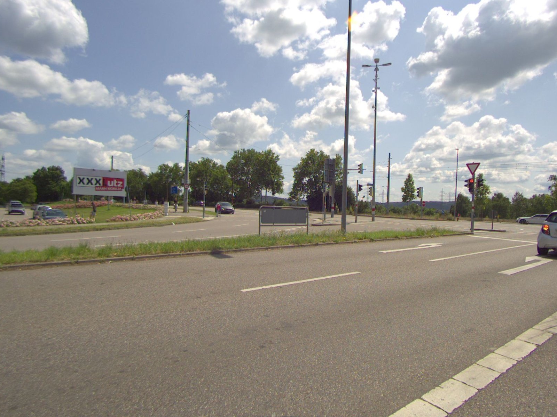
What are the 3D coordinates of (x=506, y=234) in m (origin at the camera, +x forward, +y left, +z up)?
(17.56, -11.93, -1.32)

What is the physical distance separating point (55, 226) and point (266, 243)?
14.9 m

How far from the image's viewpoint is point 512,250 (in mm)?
11397

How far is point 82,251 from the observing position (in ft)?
25.1

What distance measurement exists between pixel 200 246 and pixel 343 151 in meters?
7.16

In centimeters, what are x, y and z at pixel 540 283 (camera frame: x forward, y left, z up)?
(663, -519, -143)

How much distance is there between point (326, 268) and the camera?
293 inches

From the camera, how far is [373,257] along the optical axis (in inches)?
355

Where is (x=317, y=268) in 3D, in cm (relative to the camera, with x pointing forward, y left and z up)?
(738, -85, -126)

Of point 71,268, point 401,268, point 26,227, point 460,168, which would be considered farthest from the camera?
point 460,168

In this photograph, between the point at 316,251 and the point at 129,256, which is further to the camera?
the point at 316,251

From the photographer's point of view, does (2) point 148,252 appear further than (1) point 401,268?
Yes

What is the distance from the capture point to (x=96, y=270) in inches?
261

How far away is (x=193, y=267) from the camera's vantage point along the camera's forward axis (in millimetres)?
7169

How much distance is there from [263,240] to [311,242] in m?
1.74

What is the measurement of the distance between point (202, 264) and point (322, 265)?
2670 mm

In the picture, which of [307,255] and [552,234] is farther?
[552,234]

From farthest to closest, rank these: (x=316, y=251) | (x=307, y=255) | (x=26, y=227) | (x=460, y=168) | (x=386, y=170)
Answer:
(x=386, y=170) → (x=460, y=168) → (x=26, y=227) → (x=316, y=251) → (x=307, y=255)

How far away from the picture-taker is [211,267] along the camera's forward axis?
23.5ft

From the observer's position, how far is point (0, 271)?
20.7 ft

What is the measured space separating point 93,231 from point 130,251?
1134cm

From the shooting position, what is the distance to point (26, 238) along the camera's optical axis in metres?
14.5

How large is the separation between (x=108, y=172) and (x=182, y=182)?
2606 cm
